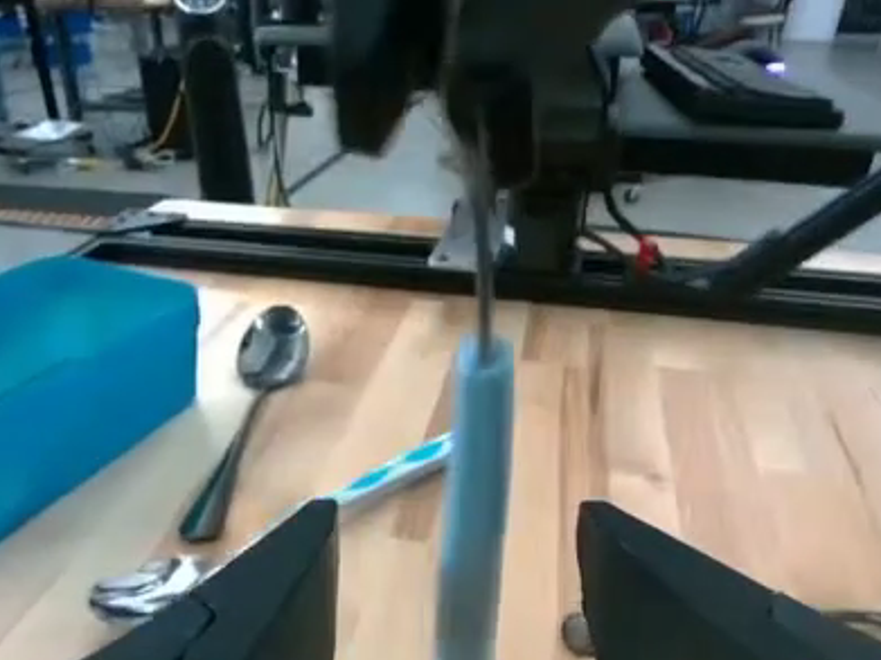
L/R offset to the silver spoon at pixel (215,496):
left by 9.8 cm
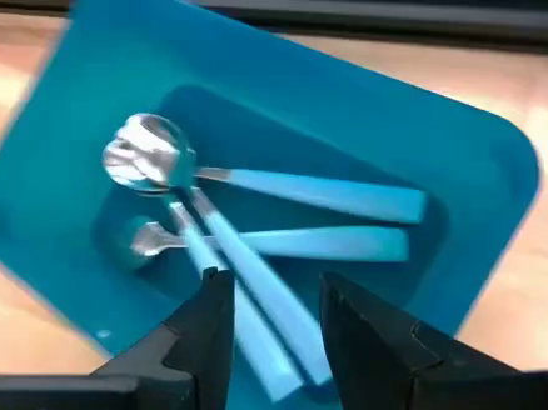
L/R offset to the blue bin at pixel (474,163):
right by 6.7 cm
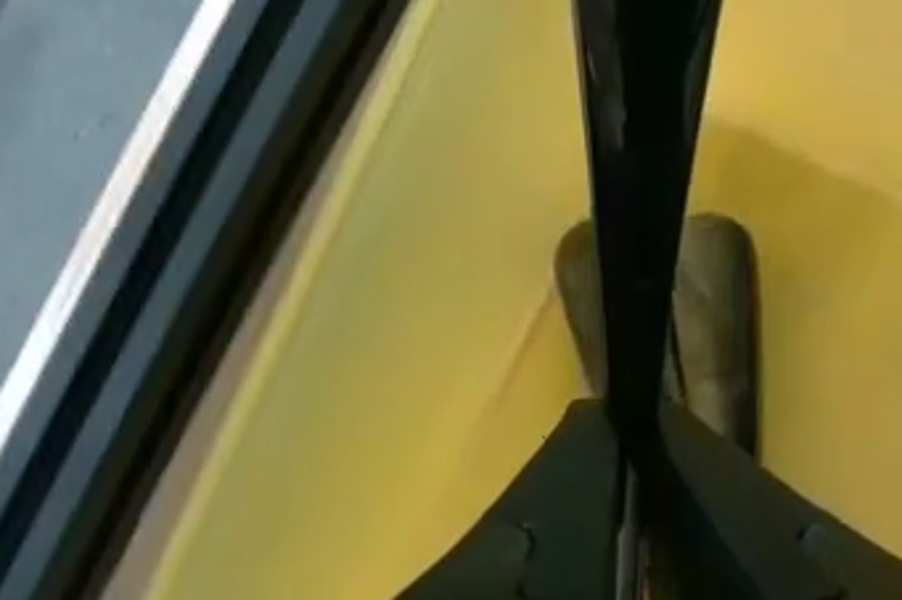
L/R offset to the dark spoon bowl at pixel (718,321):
right by 1.6 cm
